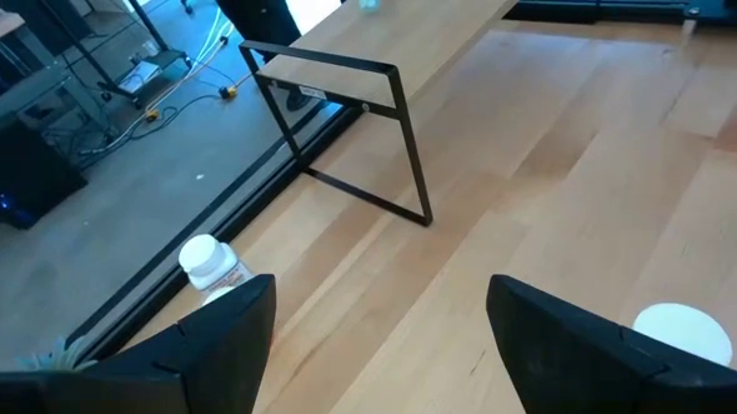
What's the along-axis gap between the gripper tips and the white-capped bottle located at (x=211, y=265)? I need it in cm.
about 25.1 cm

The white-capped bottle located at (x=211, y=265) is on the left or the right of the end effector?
left

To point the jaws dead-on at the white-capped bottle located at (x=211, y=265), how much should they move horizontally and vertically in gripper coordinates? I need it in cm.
13.6 cm to the left, 10.8 cm down

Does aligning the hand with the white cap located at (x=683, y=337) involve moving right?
yes

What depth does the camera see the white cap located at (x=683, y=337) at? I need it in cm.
about 23.3 cm

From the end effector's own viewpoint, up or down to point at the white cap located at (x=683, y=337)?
down

